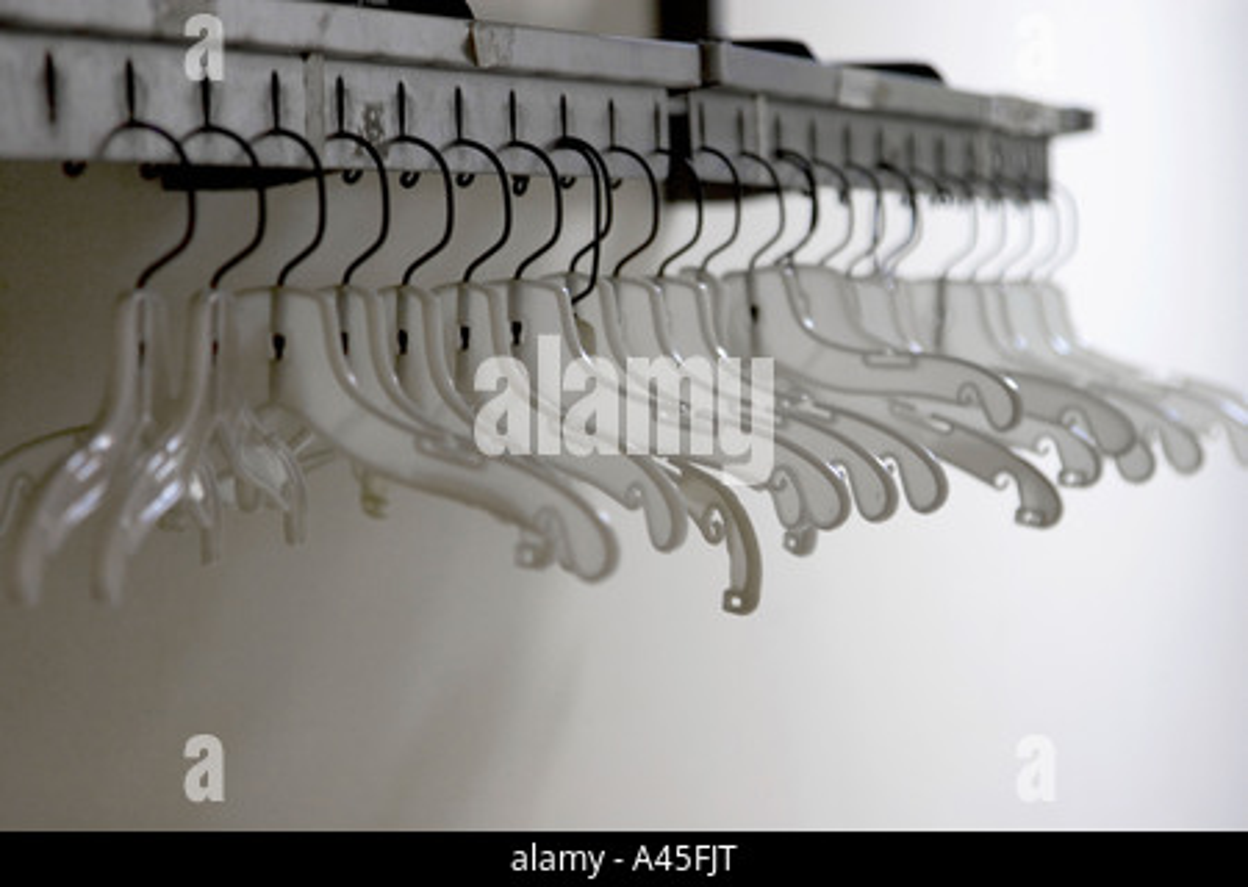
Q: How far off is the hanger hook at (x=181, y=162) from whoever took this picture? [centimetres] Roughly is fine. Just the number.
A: 121
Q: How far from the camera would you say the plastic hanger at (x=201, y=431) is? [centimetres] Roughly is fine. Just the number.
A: 121
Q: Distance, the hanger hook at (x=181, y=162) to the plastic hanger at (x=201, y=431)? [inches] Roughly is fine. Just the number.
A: 5
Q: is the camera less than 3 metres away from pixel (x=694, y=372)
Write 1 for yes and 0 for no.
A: 1
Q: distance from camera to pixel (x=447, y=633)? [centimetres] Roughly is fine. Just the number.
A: 175
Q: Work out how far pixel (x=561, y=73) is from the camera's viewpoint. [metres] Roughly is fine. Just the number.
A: 1.38
